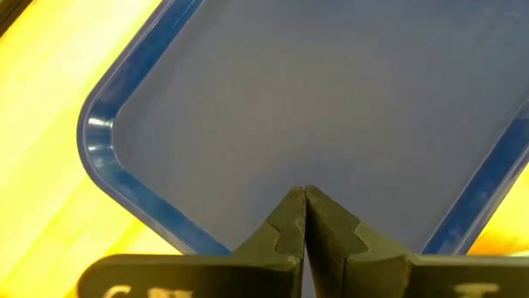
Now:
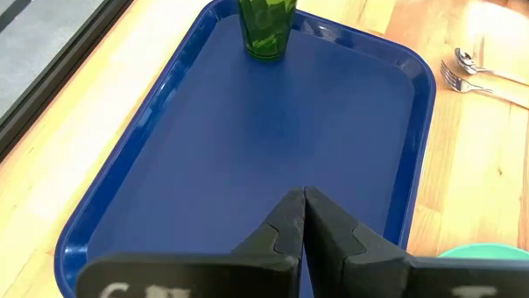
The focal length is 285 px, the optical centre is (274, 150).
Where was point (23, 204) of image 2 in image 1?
[53, 54]
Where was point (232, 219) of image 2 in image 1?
[278, 136]
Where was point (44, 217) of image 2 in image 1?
[73, 75]
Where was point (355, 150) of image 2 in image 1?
[458, 93]
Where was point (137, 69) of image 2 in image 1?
out of view
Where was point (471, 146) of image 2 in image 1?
out of view
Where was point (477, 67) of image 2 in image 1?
out of view
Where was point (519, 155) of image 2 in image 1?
out of view
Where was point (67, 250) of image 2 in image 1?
[90, 118]
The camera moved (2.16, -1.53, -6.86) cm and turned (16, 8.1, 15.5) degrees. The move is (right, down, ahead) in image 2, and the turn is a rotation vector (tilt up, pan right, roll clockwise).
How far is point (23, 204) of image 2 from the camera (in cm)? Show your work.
Match in image 1: (53, 54)
Lens distortion: small
Corrected for the turn = (53, 54) rotated by (-16, -8.1, -15.5) degrees = (-22, 203)
Parallax in x = -22 − 23 = -45 px
Pixels from centre = -22 − 274 = -296 px
Depth = (focal length × move right − pixels from centre × move ahead) / parallax = (285 × 2.16 − (-296) × (-6.86)) / (-45) = (615.6 − 2030.56) / (-45) = -1414.96 / (-45) = 31.4 cm
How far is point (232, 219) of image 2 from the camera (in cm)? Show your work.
Match in image 1: (278, 136)
Lens distortion: small
Corrected for the turn = (278, 136) rotated by (-16, -8.1, -15.5) degrees = (244, 221)
Parallax in x = 244 − 232 = 12 px
Pixels from centre = 244 − 274 = -30 px
Depth = (focal length × move right − pixels from centre × move ahead) / parallax = (285 × 2.16 − (-30) × (-6.86)) / 12 = (615.6 − 205.8) / 12 = 409.8 / 12 = 34.1 cm
